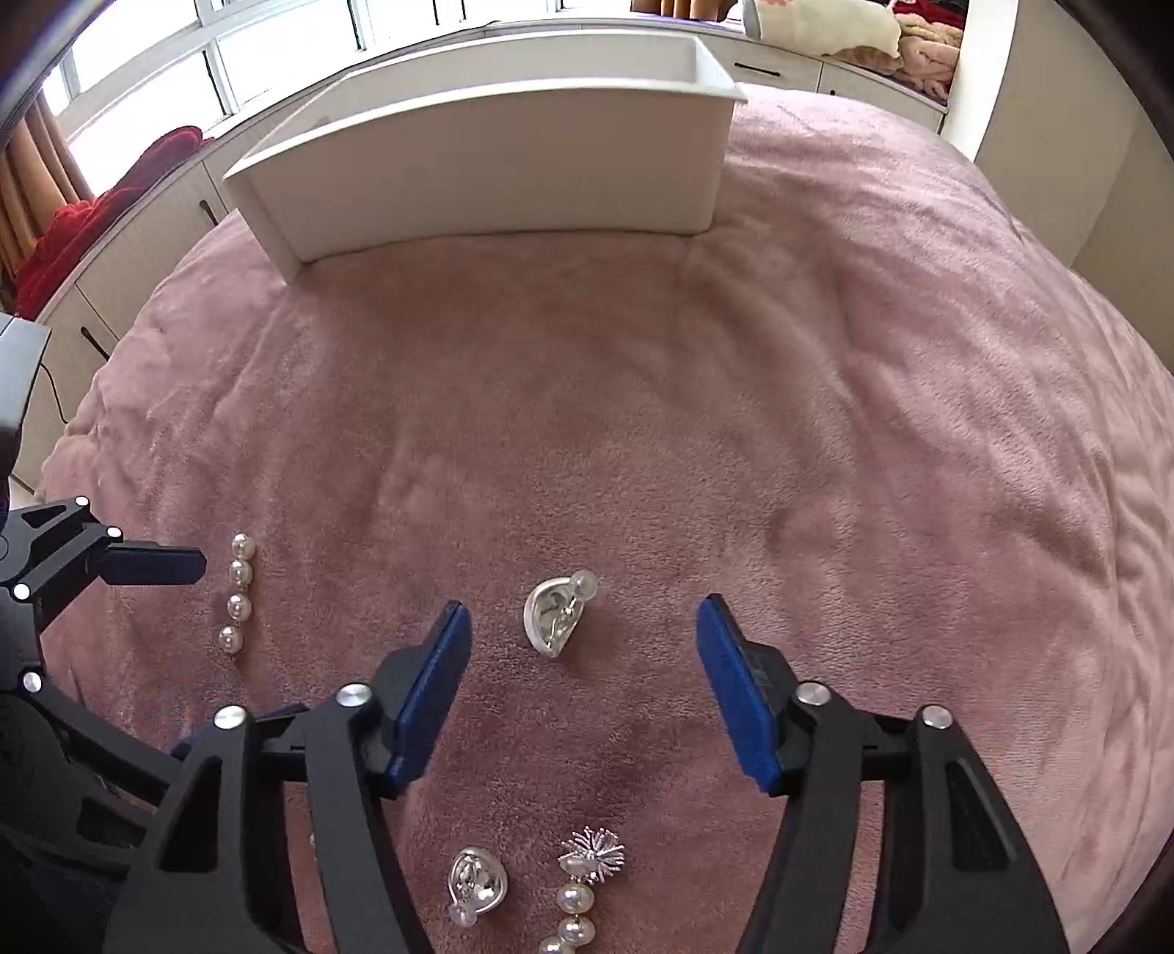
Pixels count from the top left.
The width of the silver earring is 1.8 centimetres.
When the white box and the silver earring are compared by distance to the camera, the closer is the silver earring.
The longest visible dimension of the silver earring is 2.7 centimetres.
